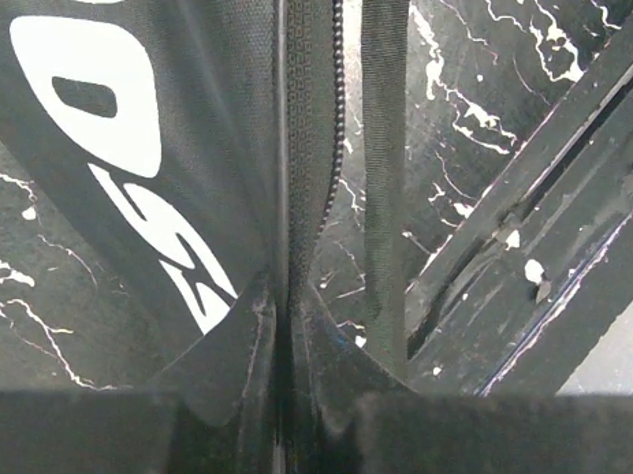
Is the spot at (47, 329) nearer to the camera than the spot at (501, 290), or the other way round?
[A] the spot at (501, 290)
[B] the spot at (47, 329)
B
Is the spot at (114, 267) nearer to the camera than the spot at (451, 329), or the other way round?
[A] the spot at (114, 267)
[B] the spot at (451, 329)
A
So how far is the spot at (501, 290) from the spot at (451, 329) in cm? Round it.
4 cm
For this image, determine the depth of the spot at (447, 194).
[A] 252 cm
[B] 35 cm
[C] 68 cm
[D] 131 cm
B
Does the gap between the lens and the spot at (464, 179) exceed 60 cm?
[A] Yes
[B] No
B
